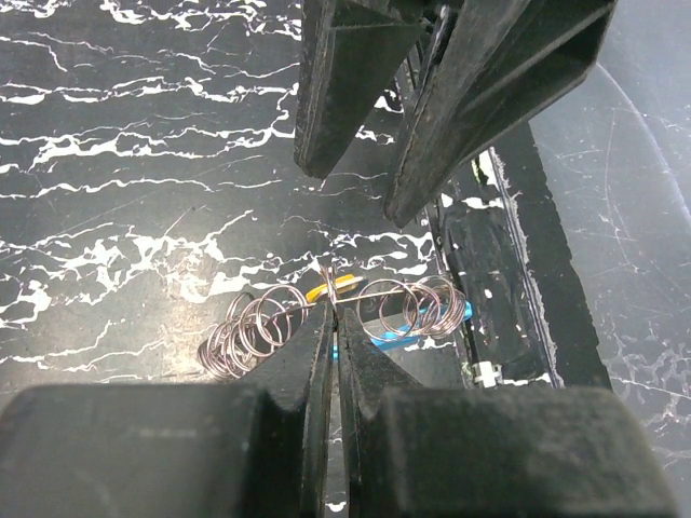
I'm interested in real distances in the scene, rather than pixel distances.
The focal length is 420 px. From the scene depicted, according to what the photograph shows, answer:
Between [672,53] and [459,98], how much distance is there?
628 millimetres

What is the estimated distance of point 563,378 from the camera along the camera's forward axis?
35.5cm

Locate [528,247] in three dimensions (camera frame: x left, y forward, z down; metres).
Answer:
(-0.178, 0.393, -0.013)

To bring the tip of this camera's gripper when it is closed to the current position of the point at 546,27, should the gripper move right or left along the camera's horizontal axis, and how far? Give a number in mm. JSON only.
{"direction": "right", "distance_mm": 58}

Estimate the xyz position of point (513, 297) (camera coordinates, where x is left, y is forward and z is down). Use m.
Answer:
(-0.156, 0.375, 0.031)

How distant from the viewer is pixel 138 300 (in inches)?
12.45

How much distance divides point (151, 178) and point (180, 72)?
0.115m

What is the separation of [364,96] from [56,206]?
0.299 metres

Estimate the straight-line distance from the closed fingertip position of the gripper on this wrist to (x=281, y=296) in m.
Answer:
0.193

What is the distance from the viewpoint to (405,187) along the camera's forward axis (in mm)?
121

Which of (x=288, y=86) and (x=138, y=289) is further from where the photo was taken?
(x=288, y=86)

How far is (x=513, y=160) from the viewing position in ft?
1.392

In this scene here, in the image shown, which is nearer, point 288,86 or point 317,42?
point 317,42

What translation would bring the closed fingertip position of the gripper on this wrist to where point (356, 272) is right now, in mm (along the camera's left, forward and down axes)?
(-18, 205, -10)

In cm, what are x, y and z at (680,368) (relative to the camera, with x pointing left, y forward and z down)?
(-31.2, 38.0, 9.7)

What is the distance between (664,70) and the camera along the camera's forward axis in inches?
20.51

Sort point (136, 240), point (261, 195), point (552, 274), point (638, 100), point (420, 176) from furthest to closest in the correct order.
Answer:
point (638, 100) > point (552, 274) > point (261, 195) > point (136, 240) > point (420, 176)

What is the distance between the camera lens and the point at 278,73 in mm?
412

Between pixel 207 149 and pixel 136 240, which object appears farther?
pixel 207 149

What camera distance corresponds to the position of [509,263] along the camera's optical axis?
1.261 feet

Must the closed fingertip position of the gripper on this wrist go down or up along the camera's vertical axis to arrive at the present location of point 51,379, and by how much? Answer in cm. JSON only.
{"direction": "down", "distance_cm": 6.2}

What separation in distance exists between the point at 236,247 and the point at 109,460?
0.322 meters

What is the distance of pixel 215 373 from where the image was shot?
12.14 inches

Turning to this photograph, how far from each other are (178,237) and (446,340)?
0.764 ft

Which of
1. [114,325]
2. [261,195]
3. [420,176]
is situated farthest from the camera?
[261,195]

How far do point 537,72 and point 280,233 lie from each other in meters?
0.253

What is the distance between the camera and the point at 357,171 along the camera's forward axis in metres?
0.389
